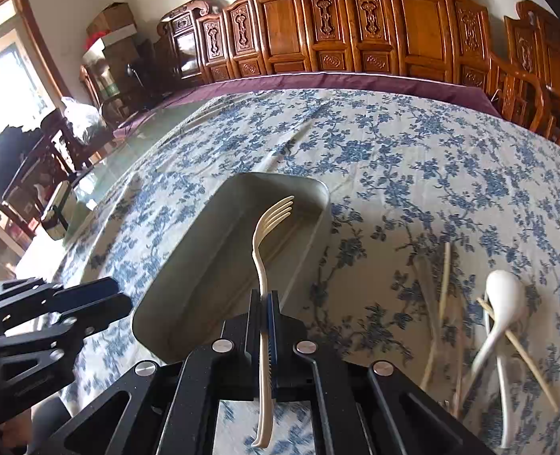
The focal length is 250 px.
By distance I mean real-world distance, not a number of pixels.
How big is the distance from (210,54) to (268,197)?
146.5 centimetres

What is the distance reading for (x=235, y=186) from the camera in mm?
272

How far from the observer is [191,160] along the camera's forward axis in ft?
1.426

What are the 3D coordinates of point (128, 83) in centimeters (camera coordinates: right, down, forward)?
(-106.0, -105.5, 129.4)

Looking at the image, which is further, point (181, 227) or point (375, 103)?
point (375, 103)

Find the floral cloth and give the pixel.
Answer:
(405,160)

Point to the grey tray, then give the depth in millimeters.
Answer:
(201, 272), 254 millimeters

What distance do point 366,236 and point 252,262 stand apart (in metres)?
0.123

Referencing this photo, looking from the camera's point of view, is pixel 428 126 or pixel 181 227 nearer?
pixel 181 227

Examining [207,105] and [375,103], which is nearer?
[375,103]

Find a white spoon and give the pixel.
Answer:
[498, 312]

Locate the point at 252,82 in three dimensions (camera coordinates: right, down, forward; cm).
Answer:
(-13.0, -74.7, 109.9)

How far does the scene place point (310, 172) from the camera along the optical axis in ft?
1.087

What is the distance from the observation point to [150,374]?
0.060 meters

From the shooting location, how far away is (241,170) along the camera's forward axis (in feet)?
1.214

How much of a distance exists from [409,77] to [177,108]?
37.67 inches

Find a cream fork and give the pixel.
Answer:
(261, 275)

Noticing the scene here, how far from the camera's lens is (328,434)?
43 millimetres

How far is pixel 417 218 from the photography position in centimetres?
24.7

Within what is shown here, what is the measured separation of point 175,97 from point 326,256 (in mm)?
1561

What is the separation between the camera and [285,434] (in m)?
0.140
